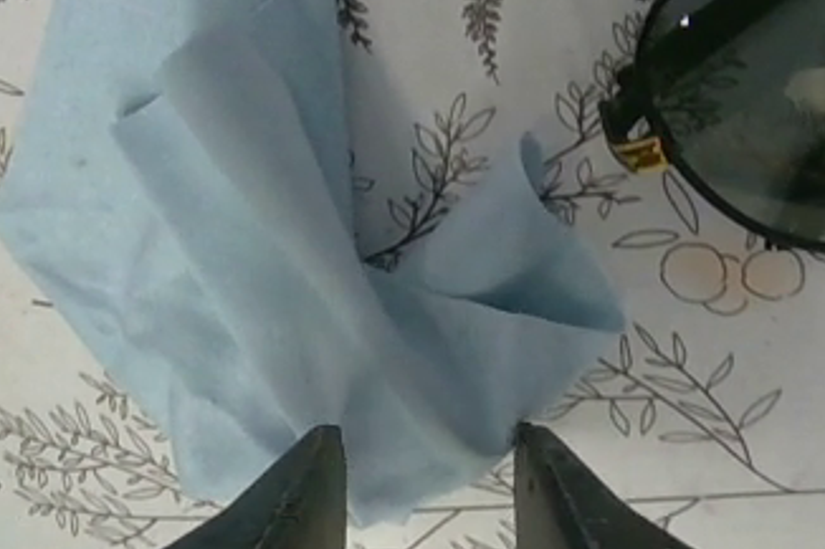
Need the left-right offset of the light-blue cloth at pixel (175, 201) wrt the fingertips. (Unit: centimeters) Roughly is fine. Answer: 4 cm left, roughly.
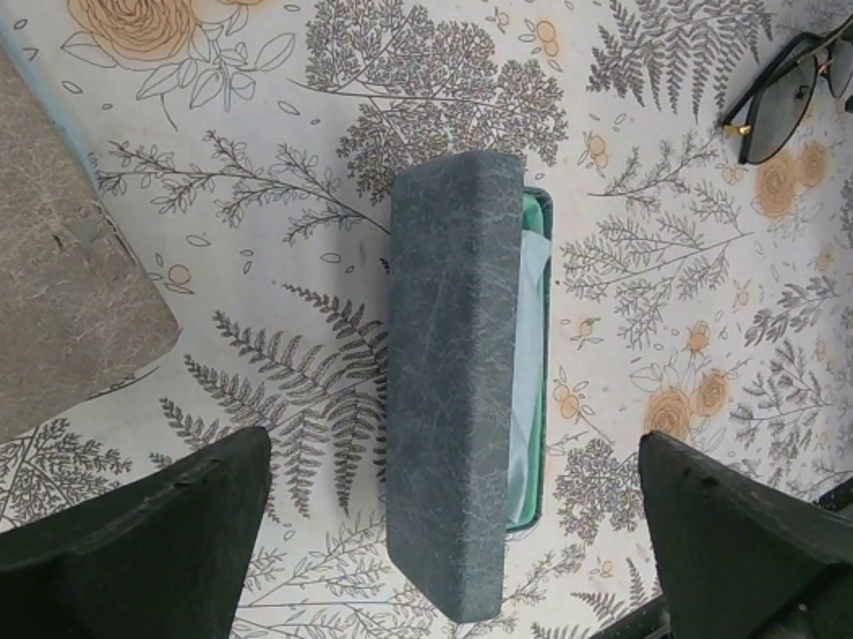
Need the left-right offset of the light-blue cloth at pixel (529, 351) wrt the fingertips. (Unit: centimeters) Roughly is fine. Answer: 3 cm right, roughly.
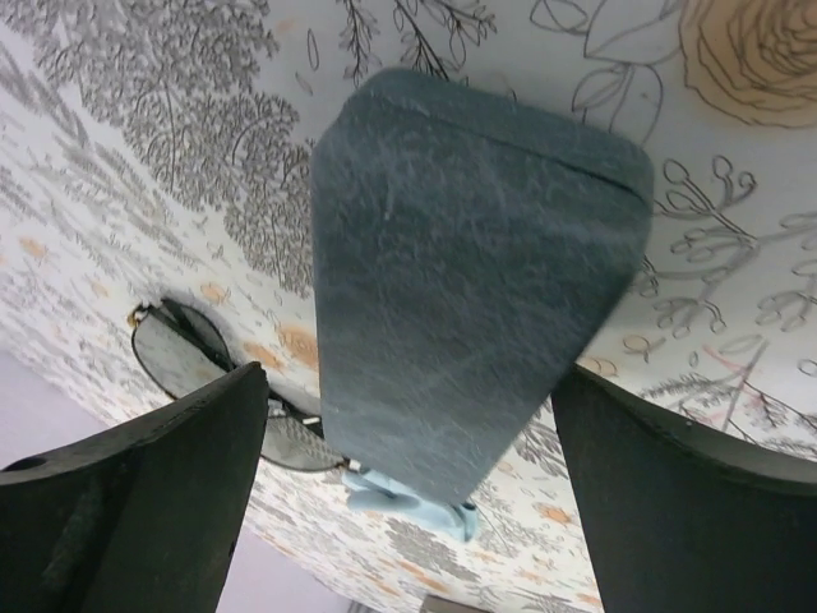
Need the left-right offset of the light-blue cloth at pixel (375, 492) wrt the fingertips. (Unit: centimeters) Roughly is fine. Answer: 2 cm left, roughly.
